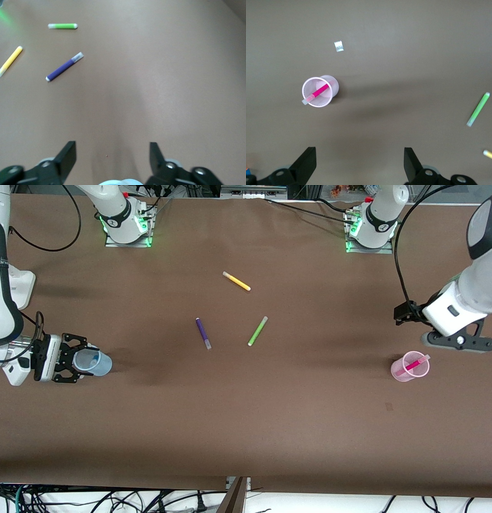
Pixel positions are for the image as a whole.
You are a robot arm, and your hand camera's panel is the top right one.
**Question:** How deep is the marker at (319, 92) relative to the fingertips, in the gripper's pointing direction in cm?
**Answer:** 29.4

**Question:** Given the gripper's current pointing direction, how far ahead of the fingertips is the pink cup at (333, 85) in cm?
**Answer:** 29.6

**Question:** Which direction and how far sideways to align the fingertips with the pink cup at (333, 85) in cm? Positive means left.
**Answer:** 10.3

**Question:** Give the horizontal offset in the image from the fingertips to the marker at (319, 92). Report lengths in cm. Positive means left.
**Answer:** 14.6

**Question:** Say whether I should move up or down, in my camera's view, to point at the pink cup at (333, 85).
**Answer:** up

